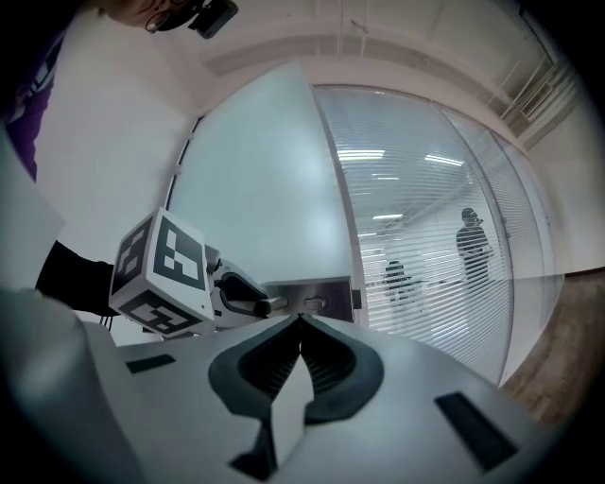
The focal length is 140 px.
Estimate the extra distance from the camera to pixel (402, 280) compared with pixel (223, 281). In mm, please.
286 mm
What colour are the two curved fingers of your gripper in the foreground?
The gripper's two curved fingers are black.
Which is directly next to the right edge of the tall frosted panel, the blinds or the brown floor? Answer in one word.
Blinds
how far behind the point seen at (275, 305), depth-wise, is pixel (344, 178)? In mm, please.
330 mm
the depth at pixel (416, 285)? In mm, please.
448 mm
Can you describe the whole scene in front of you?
I'm indoors, facing a tall pale frosted door or panel beside a glass partition with horizontal blinds. A white cube with black square markers is on the left, and part of a person's face shows at the top left. A figure in a cap can be seen in the glass, and there is a brown floor at the right.
